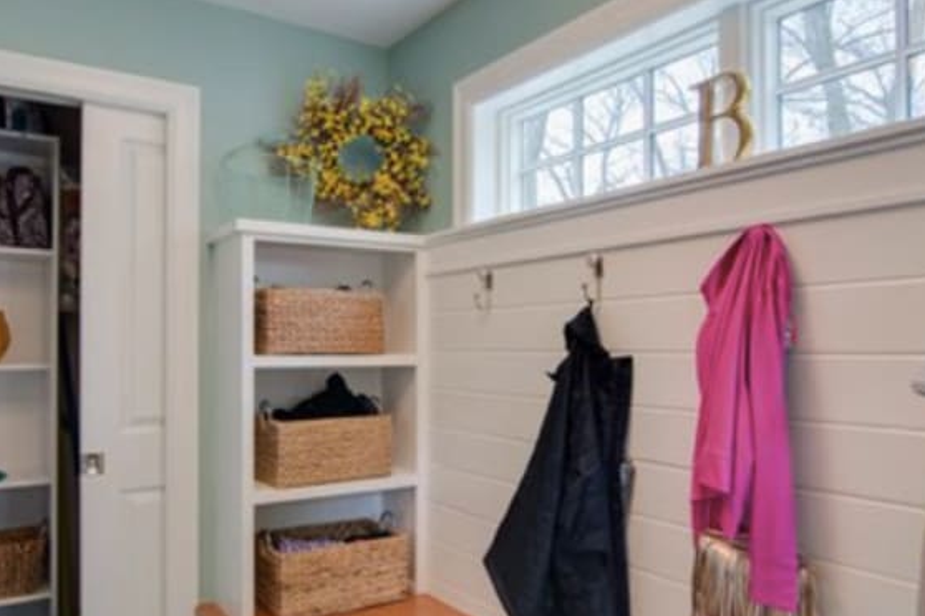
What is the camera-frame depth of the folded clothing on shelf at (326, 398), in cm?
248.4
